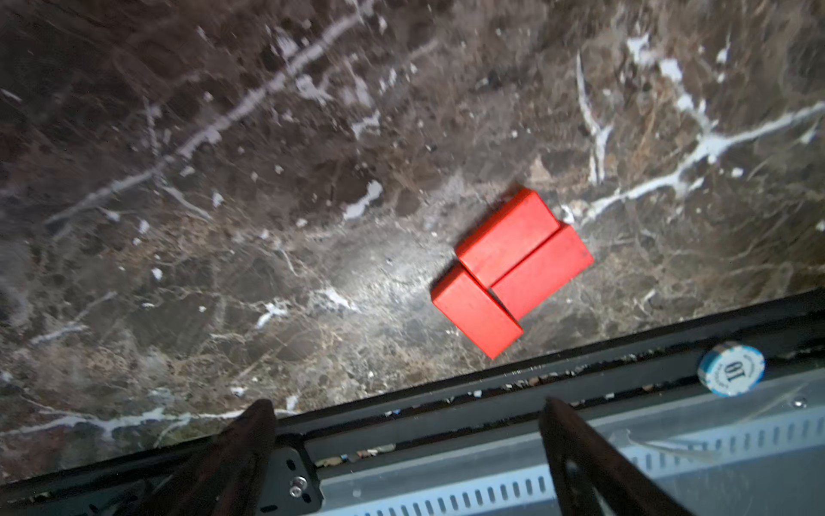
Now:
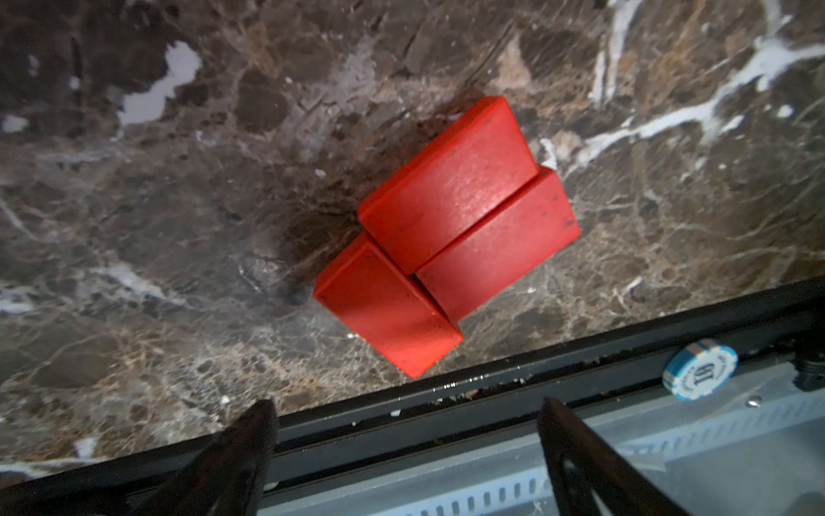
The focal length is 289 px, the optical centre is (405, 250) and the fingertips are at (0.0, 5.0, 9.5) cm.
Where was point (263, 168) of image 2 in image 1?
[405, 234]
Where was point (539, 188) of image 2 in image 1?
[561, 235]
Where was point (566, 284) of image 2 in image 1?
[594, 296]
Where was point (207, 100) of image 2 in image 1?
[382, 204]
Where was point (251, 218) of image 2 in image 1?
[397, 260]
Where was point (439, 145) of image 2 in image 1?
[499, 215]
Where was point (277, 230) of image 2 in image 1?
[410, 266]
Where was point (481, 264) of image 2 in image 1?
[529, 283]
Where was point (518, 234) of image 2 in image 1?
[551, 263]
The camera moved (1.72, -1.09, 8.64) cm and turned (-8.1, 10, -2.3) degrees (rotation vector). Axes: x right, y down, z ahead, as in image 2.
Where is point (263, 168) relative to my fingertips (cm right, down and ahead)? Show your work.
Same point in image 1: (405, 234)
Lens distortion: small
Corrected for the turn = (405, 234) rotated by (8.1, -10, 2.3) degrees = (355, 191)
Shift in x = 355 - 263 = 92 px
Pixels from centre = 355 - 405 = -50 px
Depth = (focal length * move right - pixels from centre * move ahead) / shift = (289 * 1.72 - (-50) * 8.64) / 92 = (497.08 - (-432)) / 92 = 929.08 / 92 = 10.1 cm
Right of the camera ≈ -5.0 cm
Down from the camera ≈ -2.7 cm
Offset = (right, down, depth) - fingertips = (-5.0, -2.7, 10.1) - (0.0, 5.0, 9.5) = (-5.0, -7.7, 0.6) cm
Is that point where the fingertips would close? no
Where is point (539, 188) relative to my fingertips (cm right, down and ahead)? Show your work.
Same point in image 1: (561, 235)
Lens distortion: small
Corrected for the turn = (561, 235) rotated by (8.1, -10, 2.3) degrees = (504, 201)
Shift in x = 504 - 539 = -35 px
Pixels from centre = 504 - 405 = 99 px
Depth = (focal length * move right - pixels from centre * move ahead) / shift = (289 * 1.72 - 99 * 8.64) / (-35) = (497.08 - 855.36) / (-35) = -358.28 / (-35) = 10.2 cm
Right of the camera ≈ 4.8 cm
Down from the camera ≈ -2.0 cm
Offset = (right, down, depth) - fingertips = (4.8, -2.0, 10.2) - (0.0, 5.0, 9.5) = (4.8, -7.0, 0.7) cm
Is that point where the fingertips would close? no
